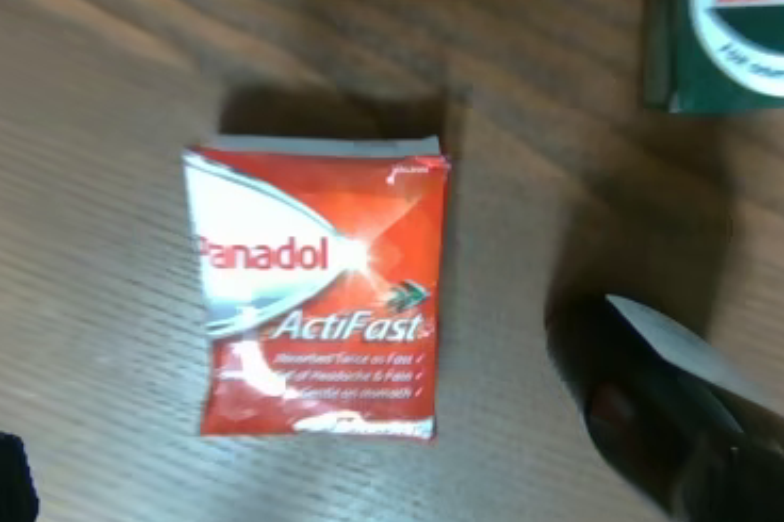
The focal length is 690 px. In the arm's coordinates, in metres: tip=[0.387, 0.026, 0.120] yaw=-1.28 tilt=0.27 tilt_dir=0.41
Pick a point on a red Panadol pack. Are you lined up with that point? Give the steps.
Red Panadol pack: at (316, 209)
Spot straight below the gripper: (349, 281)
Error right in the image ≈ -0.010 m
Error up in the image ≈ 0.020 m
Image right, in the arm's axes = (cos(yaw), sin(yaw)) = (cos(-1.28), sin(-1.28)) = (0.287, -0.958)
Image up, in the arm's axes = (-sin(yaw), cos(yaw)) = (0.958, 0.287)
Move = error right × image right + error up × image up = -0.010 × (0.287, -0.958) + 0.020 × (0.958, 0.287) = (0.016, 0.015) m
New position = tip + move = (0.387, 0.026) + (0.016, 0.015) = (0.403, 0.041) m
Length of the move = √(0.016² + 0.015²) = 0.022 m
Lined up (within 0.02 m)? 0.022 ≥ 0.02, so no
